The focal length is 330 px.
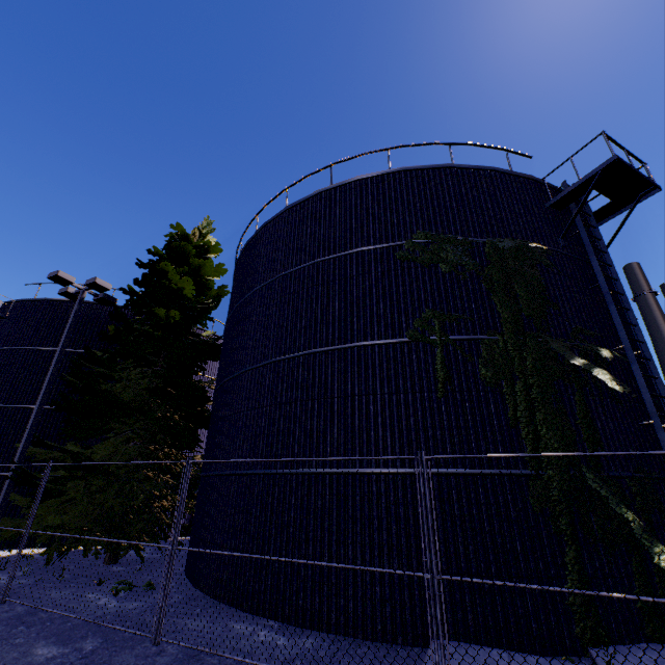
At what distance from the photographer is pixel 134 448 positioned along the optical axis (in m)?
12.7

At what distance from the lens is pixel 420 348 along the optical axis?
27.3 ft

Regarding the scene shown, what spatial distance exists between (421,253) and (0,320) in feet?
77.4

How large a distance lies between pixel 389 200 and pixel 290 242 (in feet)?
11.9

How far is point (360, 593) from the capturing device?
21.6ft

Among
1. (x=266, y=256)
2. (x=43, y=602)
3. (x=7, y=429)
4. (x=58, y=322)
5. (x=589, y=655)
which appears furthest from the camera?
(x=58, y=322)

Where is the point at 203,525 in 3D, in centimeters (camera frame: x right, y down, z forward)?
(-391, 583, 1005)

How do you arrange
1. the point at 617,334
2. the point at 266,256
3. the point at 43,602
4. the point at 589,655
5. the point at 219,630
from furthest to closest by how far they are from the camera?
the point at 266,256
the point at 617,334
the point at 43,602
the point at 219,630
the point at 589,655

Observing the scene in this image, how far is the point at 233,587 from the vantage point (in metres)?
8.07

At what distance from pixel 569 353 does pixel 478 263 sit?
126 inches

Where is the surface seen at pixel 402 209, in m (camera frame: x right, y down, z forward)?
(2.18, -3.82, 10.32)

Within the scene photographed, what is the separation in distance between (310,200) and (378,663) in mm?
12257

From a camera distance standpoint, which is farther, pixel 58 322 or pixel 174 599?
pixel 58 322

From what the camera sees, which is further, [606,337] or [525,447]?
[606,337]

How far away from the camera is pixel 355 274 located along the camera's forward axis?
9.77 metres

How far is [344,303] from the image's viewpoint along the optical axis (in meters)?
9.52

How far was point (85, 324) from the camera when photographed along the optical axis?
18828 millimetres

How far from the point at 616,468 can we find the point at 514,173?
9.10 m

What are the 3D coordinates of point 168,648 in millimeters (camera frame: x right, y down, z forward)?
(-2870, 5550, 5832)

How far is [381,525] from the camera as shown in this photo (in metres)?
6.96

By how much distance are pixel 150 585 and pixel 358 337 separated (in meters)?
8.85

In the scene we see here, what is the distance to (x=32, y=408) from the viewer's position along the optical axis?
54.5 feet

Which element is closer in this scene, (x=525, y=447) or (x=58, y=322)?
(x=525, y=447)
